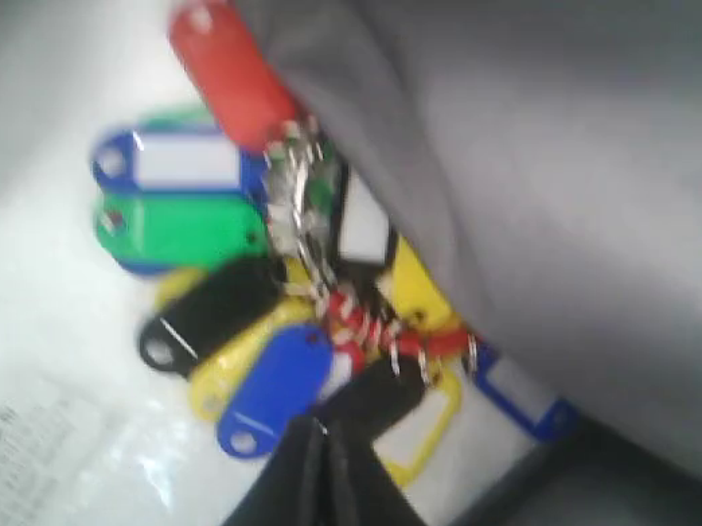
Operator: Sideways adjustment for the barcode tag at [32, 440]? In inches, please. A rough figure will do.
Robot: Around 3 in left.
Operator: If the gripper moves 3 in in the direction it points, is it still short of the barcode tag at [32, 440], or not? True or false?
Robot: False.
